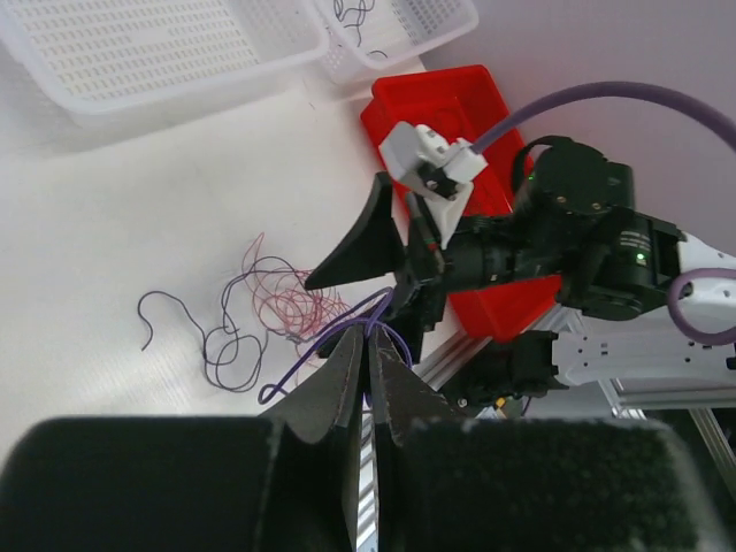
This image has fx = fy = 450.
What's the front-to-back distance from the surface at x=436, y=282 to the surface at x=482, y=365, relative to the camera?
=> Roughly 0.40 metres.
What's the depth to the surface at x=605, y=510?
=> About 0.03 metres from the camera.
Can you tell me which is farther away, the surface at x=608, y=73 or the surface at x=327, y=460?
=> The surface at x=608, y=73, it's more distant.
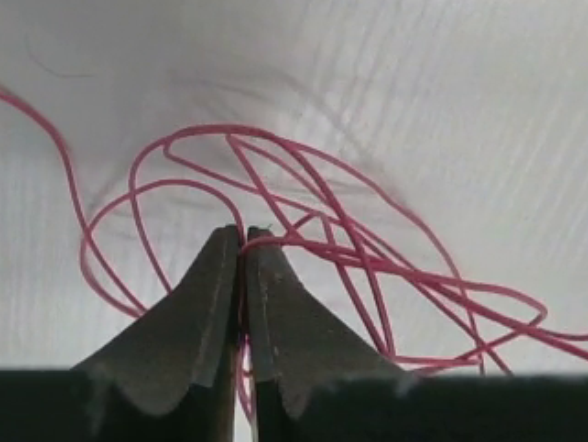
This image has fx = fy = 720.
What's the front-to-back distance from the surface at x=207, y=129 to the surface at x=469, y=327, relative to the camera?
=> Roughly 0.05 metres.
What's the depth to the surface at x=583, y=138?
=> About 0.17 metres from the camera.
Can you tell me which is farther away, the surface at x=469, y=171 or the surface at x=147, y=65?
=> The surface at x=469, y=171, it's more distant.
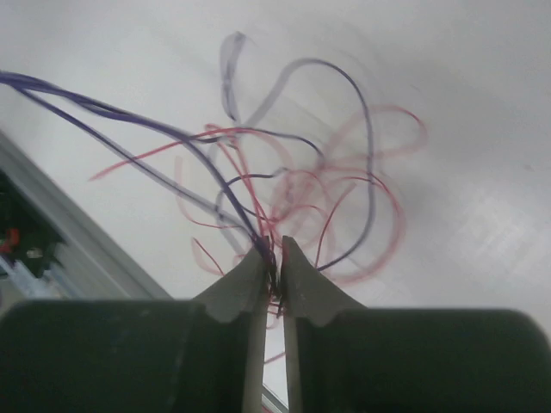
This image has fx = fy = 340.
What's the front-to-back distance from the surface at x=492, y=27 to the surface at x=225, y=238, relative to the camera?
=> Roughly 0.09 metres.
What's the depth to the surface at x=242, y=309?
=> About 0.07 metres from the camera.
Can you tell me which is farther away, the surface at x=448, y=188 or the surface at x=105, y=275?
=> The surface at x=105, y=275, it's more distant.
